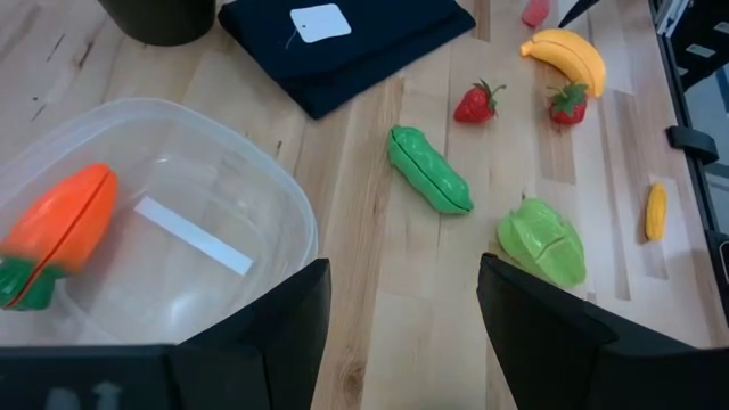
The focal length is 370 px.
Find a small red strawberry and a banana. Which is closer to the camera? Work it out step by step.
Small red strawberry: at (476, 107), depth ≈ 32.7 cm
Banana: at (555, 46), depth ≈ 38.1 cm
Depths: 32.7 < 38.1
Closer to the camera: small red strawberry
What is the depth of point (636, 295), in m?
0.316
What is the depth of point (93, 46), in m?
0.291
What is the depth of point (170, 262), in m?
0.242
